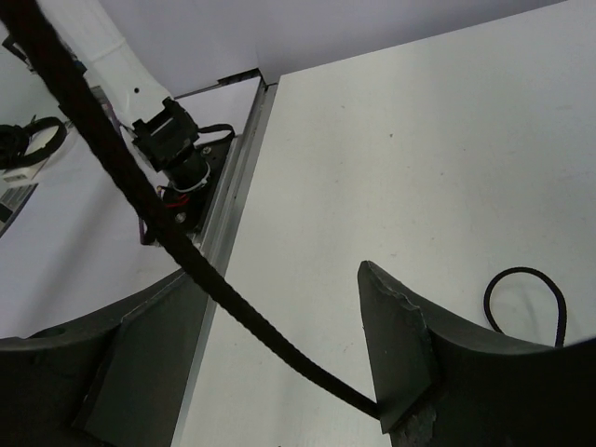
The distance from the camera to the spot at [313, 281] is 40.4 cm.
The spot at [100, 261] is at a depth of 55.2 cm.
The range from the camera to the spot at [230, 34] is 70.8 cm.
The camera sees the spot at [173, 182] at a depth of 54.6 cm.
